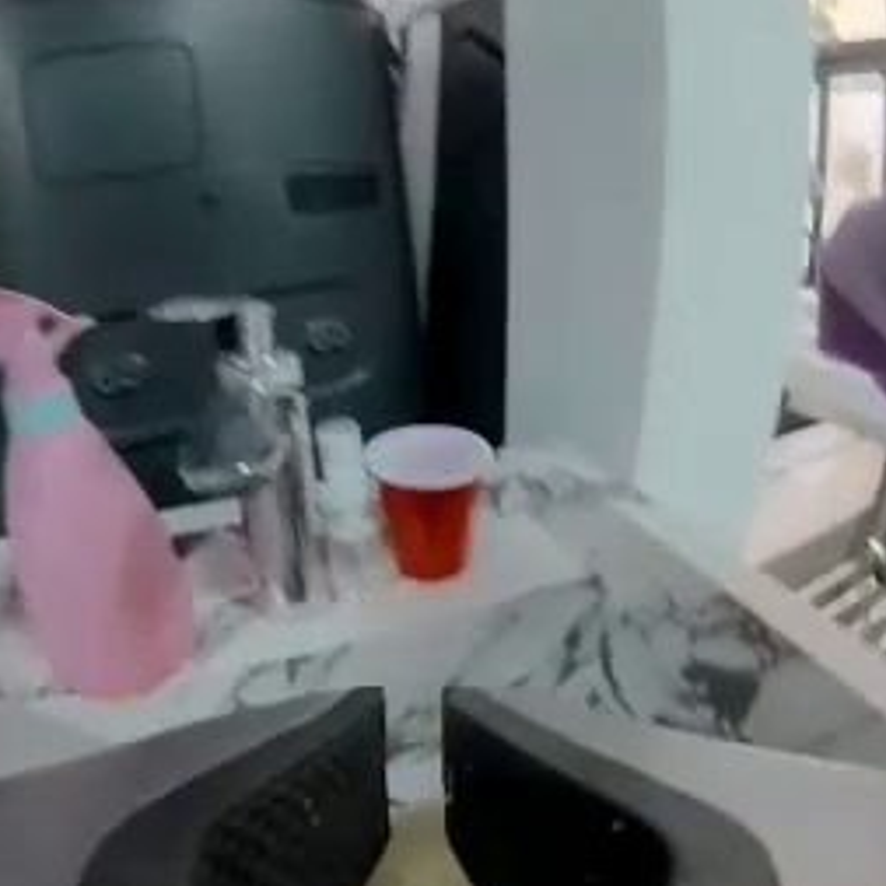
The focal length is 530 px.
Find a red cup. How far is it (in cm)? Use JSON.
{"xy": [428, 499], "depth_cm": 28.9}
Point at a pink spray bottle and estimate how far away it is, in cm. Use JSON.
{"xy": [85, 558], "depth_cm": 21.0}
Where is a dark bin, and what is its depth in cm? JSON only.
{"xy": [173, 117], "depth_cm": 43.5}
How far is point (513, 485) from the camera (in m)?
0.375
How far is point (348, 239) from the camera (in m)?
0.571
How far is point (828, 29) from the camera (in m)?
3.145
